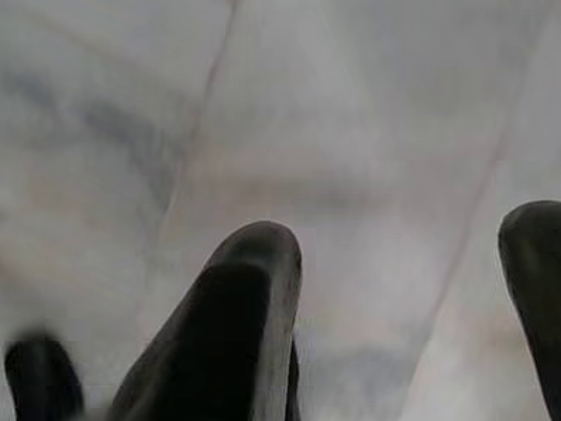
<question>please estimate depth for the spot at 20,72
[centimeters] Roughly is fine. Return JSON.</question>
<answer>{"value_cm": 65}</answer>
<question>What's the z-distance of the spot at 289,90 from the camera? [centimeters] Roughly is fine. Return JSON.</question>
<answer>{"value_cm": 61}</answer>
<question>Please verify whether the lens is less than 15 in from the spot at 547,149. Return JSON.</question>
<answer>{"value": false}</answer>
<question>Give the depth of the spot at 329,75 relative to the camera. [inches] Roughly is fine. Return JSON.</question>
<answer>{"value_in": 24}</answer>
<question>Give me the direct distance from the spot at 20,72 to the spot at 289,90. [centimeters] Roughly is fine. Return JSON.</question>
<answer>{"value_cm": 30}</answer>
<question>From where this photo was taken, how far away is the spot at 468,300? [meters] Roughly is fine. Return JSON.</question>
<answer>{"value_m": 0.59}</answer>
